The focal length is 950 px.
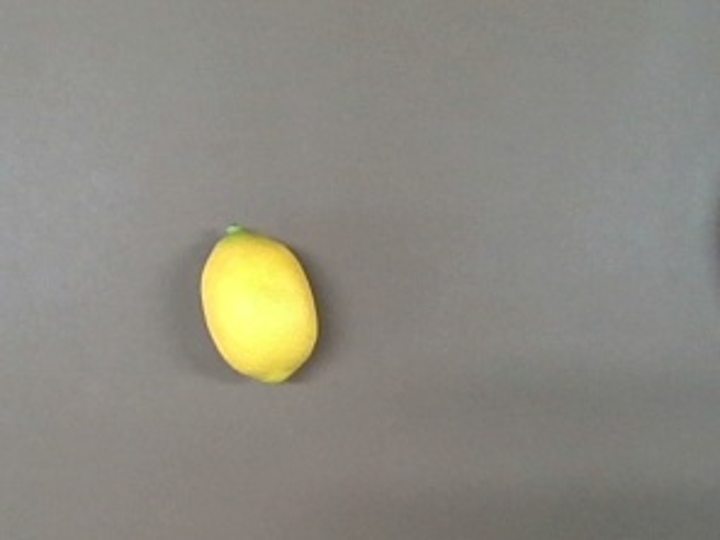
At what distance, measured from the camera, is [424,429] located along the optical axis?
585mm

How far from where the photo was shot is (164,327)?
1.865 feet

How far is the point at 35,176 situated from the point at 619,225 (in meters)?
0.355

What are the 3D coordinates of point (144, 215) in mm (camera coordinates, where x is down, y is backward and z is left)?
(-33, -568, 132)

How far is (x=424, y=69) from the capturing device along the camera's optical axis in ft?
1.930

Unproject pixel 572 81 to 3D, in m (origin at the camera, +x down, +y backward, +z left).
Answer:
(-0.111, -0.598, -0.124)

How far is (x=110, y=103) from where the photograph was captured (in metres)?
0.567

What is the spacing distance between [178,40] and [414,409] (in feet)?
0.872

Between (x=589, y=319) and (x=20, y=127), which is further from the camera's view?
(x=589, y=319)

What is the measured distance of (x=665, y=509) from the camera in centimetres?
60.1

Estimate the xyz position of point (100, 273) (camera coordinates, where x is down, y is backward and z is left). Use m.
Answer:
(0.002, -0.565, 0.159)

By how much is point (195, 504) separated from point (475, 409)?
0.597ft

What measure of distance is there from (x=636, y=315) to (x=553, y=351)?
5.4 centimetres

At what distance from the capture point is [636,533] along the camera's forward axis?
59.9 centimetres

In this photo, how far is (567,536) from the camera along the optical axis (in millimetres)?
594

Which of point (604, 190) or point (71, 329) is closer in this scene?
point (71, 329)

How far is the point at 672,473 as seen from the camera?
1.975ft

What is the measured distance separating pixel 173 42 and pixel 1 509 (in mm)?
307

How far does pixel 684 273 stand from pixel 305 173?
0.777ft

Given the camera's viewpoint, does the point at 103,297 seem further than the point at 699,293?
No

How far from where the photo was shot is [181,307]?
0.570m
